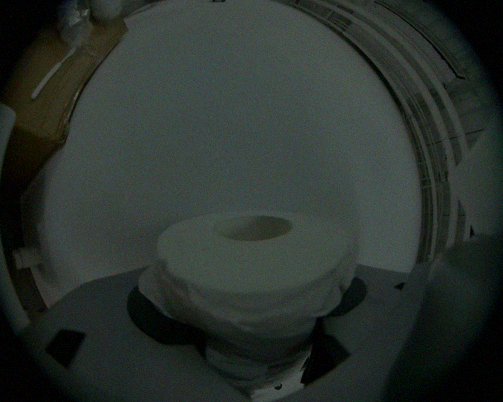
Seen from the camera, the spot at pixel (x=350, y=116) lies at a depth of 0.193 meters.
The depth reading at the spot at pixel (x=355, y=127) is 0.197 meters.
